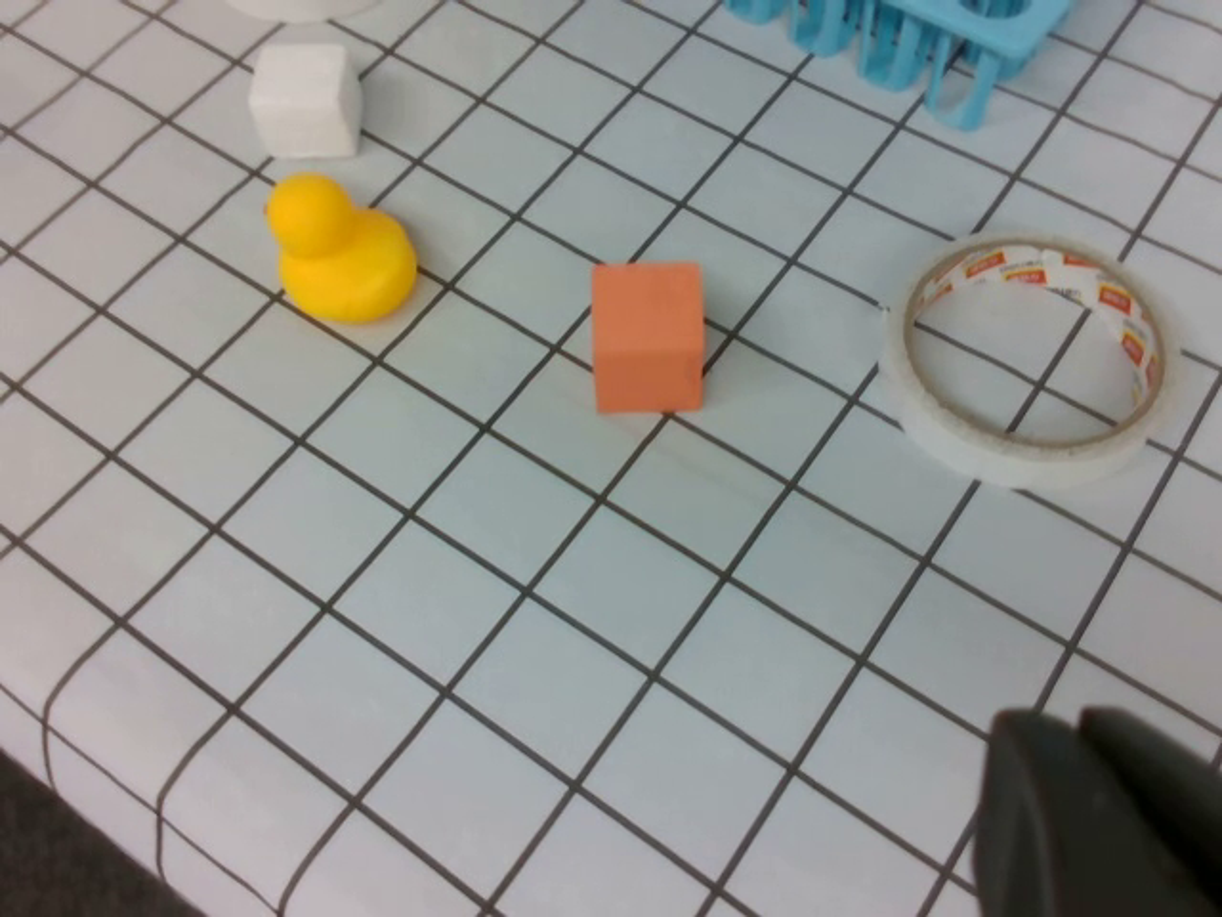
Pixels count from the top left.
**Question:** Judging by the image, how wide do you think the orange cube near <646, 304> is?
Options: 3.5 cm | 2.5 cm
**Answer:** 3.5 cm

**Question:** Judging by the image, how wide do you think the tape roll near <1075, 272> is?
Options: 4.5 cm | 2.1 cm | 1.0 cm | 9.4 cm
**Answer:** 9.4 cm

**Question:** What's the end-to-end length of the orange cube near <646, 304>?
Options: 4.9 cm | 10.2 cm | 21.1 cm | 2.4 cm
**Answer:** 4.9 cm

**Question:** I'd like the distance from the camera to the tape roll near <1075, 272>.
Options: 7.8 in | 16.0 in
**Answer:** 16.0 in

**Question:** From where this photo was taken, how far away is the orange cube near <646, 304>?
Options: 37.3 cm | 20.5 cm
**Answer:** 37.3 cm

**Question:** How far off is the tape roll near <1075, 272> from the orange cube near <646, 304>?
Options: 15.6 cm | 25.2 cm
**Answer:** 15.6 cm

